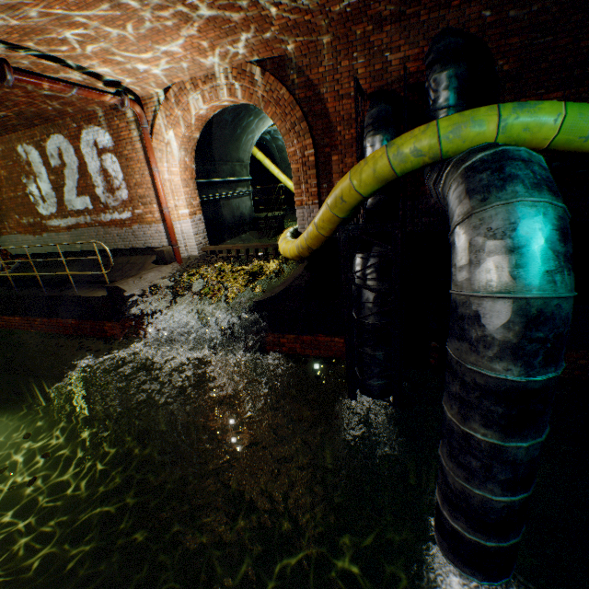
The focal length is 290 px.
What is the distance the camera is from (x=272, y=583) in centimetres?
563

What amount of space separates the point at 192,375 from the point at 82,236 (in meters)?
6.47

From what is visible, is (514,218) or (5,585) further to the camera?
(5,585)

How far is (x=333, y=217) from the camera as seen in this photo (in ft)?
13.3

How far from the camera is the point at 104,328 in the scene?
768cm

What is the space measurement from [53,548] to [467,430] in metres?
9.46

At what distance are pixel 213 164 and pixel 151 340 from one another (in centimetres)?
644

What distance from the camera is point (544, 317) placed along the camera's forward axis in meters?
1.59

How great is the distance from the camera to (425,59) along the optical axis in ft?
16.0

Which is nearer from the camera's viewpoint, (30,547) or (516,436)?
(516,436)

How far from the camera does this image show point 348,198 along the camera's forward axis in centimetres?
369

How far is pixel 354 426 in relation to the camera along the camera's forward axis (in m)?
4.73

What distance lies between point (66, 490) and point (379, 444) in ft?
28.7

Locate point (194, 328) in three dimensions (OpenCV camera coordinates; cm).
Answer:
(-234, 79, 689)

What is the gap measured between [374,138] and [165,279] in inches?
231

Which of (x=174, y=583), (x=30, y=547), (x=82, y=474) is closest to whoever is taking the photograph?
(x=174, y=583)

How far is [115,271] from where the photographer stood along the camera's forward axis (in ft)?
28.8

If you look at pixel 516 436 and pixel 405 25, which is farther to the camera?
pixel 405 25

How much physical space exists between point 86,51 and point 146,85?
1.44 meters

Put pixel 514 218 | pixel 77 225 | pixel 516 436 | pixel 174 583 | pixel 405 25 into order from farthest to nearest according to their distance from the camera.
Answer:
pixel 77 225 → pixel 174 583 → pixel 405 25 → pixel 516 436 → pixel 514 218

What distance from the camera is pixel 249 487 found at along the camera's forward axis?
7098mm

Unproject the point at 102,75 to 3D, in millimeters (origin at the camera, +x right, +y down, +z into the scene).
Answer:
(-4177, -4778, 6410)

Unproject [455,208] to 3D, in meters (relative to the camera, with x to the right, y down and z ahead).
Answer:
(1.10, -0.59, 2.01)
